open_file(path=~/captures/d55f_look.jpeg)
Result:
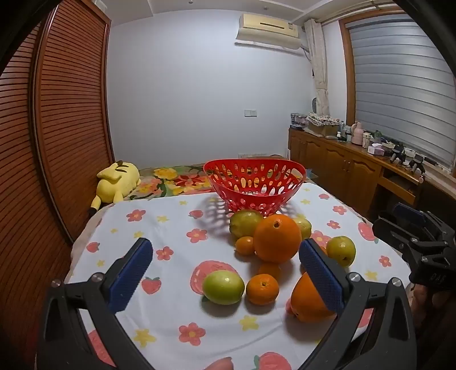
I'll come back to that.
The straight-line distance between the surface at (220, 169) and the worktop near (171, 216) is 18.6 cm.
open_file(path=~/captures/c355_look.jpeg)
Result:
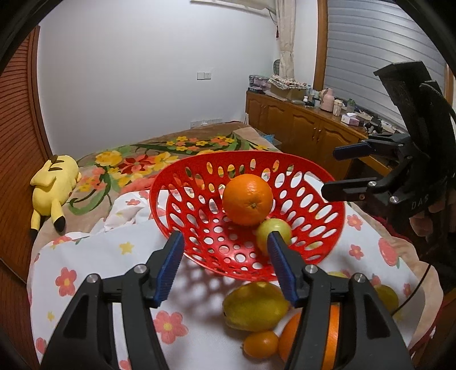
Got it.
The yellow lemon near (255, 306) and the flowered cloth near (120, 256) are 20.6 cm apart.
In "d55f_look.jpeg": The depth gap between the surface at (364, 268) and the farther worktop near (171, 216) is 17.9 cm.
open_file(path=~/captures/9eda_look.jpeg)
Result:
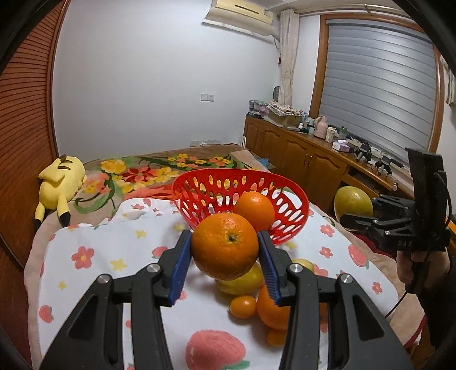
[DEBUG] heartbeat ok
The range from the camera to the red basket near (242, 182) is 41.4 cm.
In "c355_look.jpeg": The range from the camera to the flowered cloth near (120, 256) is 21.7 cm.
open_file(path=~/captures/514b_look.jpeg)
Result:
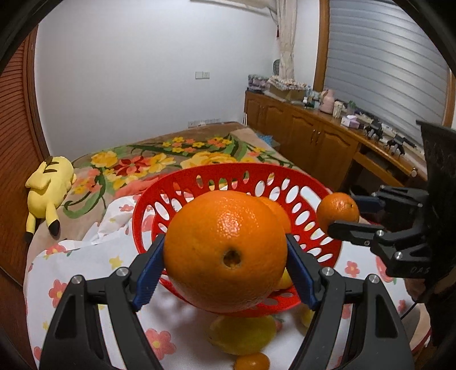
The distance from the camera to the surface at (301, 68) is 152.7 cm.
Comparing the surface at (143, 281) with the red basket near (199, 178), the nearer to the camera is the surface at (143, 281).
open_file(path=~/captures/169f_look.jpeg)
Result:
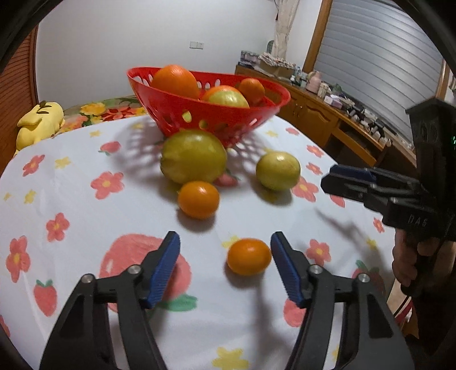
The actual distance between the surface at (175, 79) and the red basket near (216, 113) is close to 10.8 cm.
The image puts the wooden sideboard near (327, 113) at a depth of 111.3 cm.
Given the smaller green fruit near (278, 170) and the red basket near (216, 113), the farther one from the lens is the smaller green fruit.
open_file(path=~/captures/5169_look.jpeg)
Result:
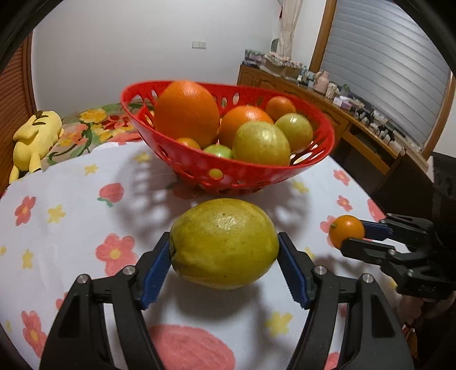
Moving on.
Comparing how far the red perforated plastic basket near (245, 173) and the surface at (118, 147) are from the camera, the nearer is the red perforated plastic basket near (245, 173).
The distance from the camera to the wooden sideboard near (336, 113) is 104.7 cm.
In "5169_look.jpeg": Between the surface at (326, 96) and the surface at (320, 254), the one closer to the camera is the surface at (320, 254).
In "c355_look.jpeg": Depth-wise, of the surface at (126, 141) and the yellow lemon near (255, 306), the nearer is the yellow lemon near (255, 306).
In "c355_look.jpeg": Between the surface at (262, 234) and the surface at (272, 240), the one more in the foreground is the surface at (272, 240).
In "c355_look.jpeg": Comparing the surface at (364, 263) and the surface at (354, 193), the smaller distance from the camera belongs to the surface at (354, 193).
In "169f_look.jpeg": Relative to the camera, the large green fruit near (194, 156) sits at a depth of 15.3 cm.
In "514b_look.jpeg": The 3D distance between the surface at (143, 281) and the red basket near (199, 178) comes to 23.0 cm.
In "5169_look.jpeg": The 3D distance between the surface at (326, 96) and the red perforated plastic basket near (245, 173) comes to 172.0 cm.
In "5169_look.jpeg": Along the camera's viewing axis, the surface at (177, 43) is 131.6 cm out.
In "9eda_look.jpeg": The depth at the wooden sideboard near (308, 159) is 148.8 cm.
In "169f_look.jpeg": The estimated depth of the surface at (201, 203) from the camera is 14.7 cm.
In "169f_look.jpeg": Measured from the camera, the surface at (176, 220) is 15.9 cm away.
